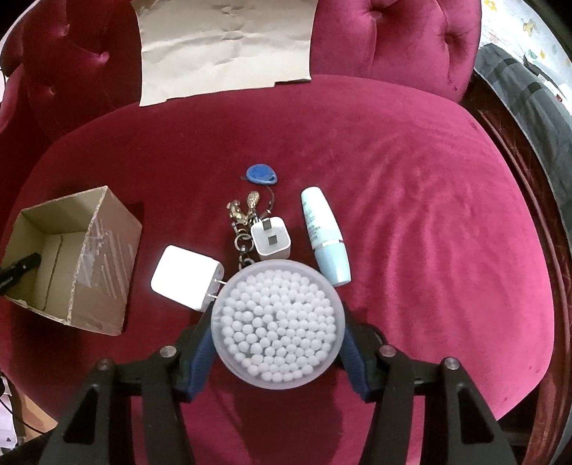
Point (134,176) is at a depth of 24.2 centimetres.
Checking point (453,264) against point (320,359), the farther from the camera turns out to be point (453,264).
From the viewpoint of this photo, point (259,193) is 22.6 centimetres away.
Between point (385,313) and point (243,202), the one more in the foreground is point (385,313).
